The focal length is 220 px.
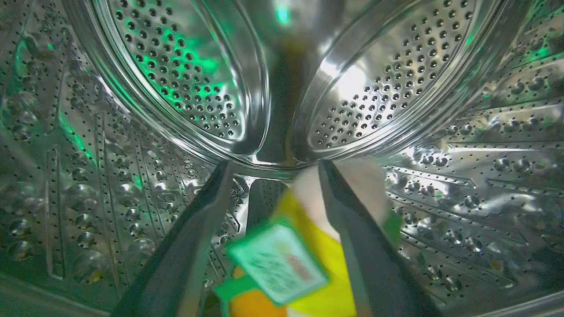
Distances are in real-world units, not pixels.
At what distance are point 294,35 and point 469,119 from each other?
0.252 m

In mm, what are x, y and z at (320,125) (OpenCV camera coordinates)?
(62, -43, 326)

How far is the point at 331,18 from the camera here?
261mm

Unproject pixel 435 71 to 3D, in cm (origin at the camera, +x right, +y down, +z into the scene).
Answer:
(21.7, -11.5, 29.2)

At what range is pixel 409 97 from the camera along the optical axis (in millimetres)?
309

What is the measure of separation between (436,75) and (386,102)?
0.075 m

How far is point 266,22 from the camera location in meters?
0.266

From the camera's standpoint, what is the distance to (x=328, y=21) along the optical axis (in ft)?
0.863

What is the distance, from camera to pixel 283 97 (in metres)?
0.314

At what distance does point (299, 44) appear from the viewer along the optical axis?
279 mm

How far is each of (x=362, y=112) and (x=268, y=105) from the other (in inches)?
5.55

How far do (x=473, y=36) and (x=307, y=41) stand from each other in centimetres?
21.3

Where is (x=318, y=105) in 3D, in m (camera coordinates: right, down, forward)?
(0.057, -0.071, 0.319)

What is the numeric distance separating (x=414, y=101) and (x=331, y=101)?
4.82 inches

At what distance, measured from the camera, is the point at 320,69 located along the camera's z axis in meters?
0.295

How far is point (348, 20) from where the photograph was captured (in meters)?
0.262

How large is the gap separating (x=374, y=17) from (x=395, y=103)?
12.2 centimetres

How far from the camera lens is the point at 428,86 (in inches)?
11.87
